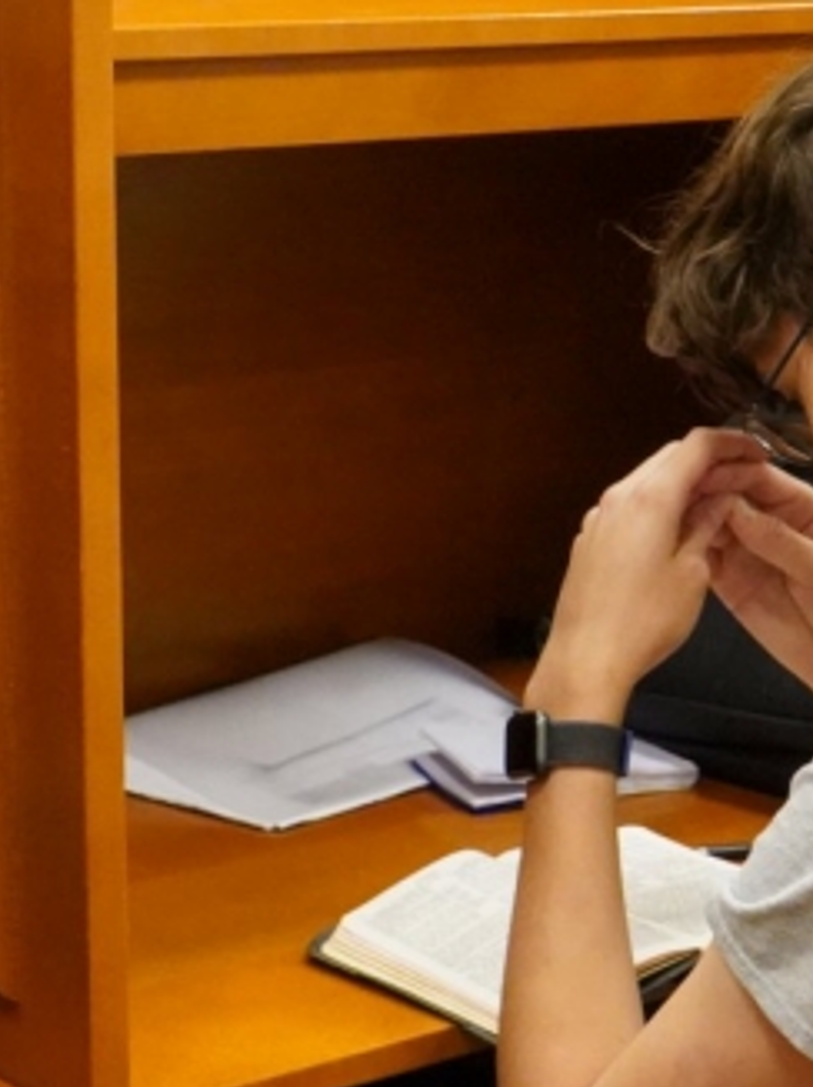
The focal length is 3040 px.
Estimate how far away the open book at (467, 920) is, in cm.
176.1
